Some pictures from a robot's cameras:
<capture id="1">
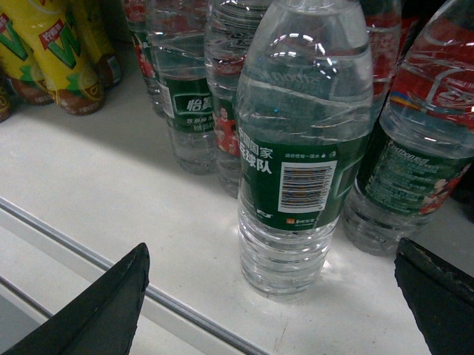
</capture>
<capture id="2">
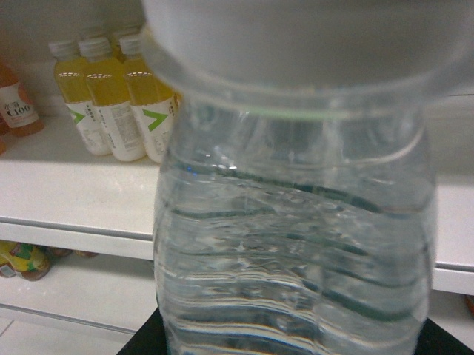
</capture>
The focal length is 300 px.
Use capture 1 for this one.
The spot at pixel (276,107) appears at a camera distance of 10.9 cm.
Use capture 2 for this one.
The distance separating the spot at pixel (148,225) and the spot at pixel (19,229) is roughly 19.0 cm.
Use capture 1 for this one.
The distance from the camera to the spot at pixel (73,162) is 34.1 cm.
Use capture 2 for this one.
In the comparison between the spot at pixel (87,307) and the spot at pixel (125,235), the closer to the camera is the spot at pixel (125,235).
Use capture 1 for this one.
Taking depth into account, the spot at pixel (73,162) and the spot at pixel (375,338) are 34.7 cm apart.
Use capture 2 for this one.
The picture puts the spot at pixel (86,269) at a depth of 70.2 cm.
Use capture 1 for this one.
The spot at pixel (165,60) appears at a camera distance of 23.3 cm.
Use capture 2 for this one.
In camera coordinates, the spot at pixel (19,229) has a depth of 39.8 cm.
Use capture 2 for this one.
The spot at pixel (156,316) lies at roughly 8.9 cm from the camera.
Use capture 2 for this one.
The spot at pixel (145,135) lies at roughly 43.6 cm from the camera.
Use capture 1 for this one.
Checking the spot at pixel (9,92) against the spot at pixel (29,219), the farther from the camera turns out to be the spot at pixel (9,92).
